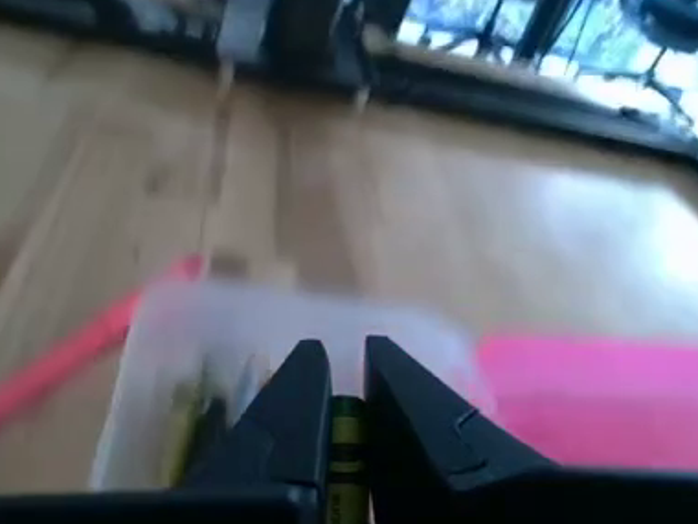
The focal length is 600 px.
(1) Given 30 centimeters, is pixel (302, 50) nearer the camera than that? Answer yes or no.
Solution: No
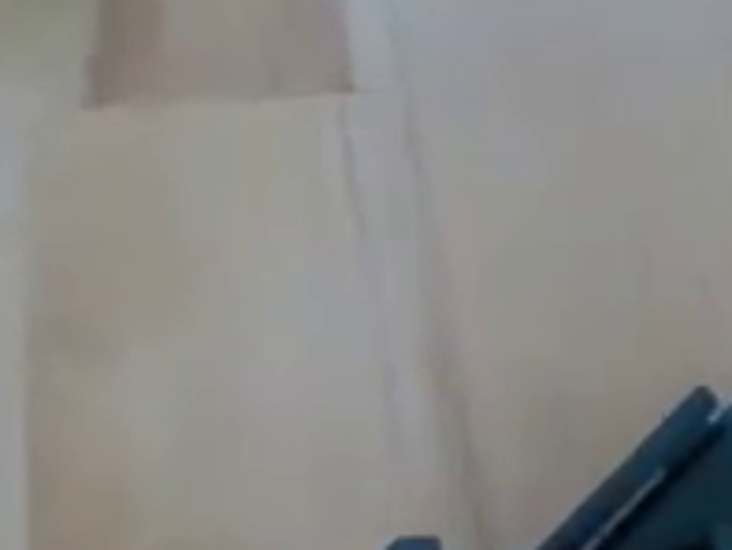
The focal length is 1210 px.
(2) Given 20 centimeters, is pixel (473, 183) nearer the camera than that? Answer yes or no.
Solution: Yes
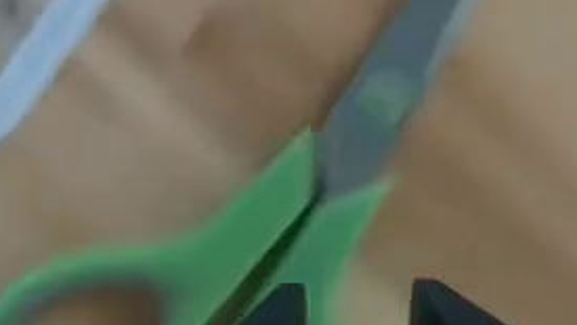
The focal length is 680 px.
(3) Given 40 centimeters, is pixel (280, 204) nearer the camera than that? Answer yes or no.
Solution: Yes
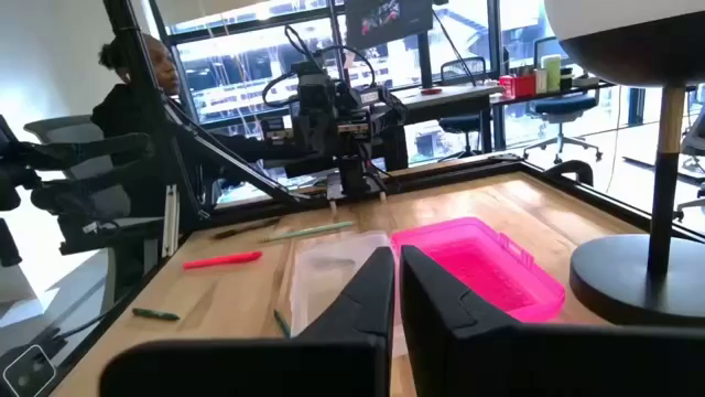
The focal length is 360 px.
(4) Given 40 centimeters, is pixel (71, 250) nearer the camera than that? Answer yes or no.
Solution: No
